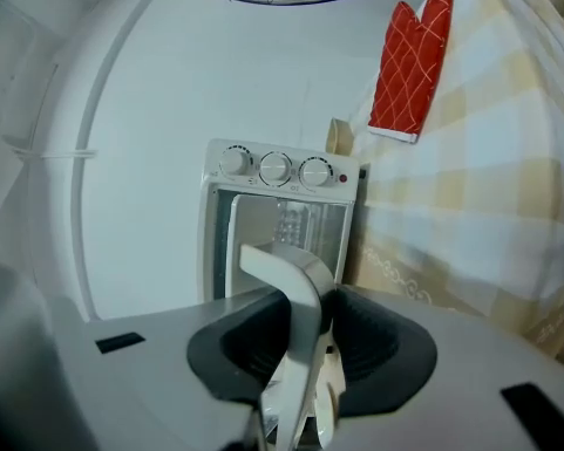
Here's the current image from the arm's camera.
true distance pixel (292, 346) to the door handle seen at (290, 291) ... 3.7cm
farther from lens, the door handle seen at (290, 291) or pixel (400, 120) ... pixel (400, 120)
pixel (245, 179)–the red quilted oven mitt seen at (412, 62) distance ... 26.5cm
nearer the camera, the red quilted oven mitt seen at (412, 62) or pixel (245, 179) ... the red quilted oven mitt seen at (412, 62)
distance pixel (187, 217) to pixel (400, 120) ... 74.7cm
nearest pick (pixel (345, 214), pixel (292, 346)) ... pixel (292, 346)
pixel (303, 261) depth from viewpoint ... 9.7cm
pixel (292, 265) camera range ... 9.3cm
